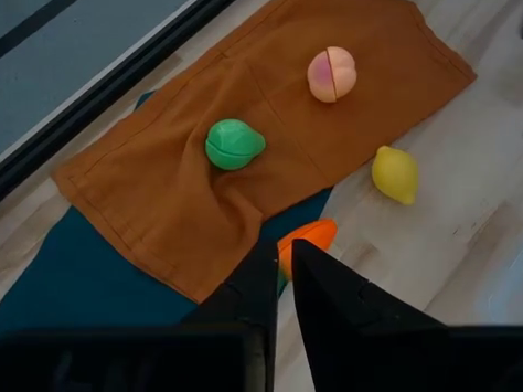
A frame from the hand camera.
In gripper-forward terms, how far away is the orange cloth at (284, 110) from the tips in cm?
Answer: around 30.4 cm
Within 1 cm, is the end effector aimed at the orange cloth at (284, 110)?
Answer: no
Is the carrot at (320, 231) less than 60 cm away from the gripper tips or not?
Answer: yes
